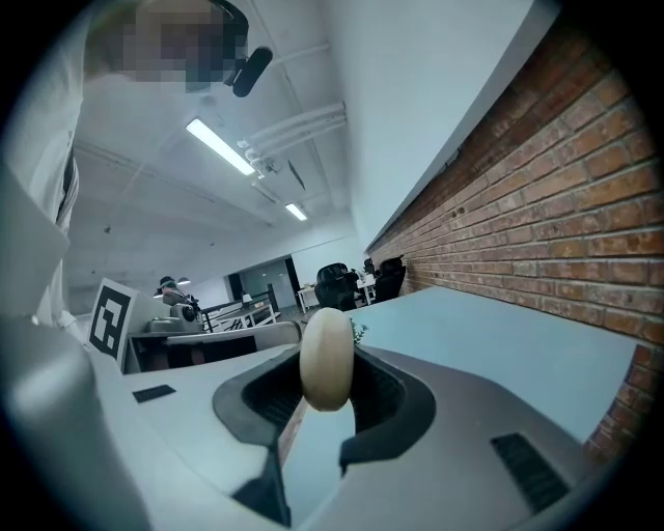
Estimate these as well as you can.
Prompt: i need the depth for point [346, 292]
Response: 159.0cm or so.

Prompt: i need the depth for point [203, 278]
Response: 466.7cm or so.

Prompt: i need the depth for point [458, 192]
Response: 59.6cm or so.

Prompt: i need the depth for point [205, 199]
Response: 273.5cm or so.

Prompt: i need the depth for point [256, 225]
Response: 498.9cm or so.

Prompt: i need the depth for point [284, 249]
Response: 504.7cm or so.

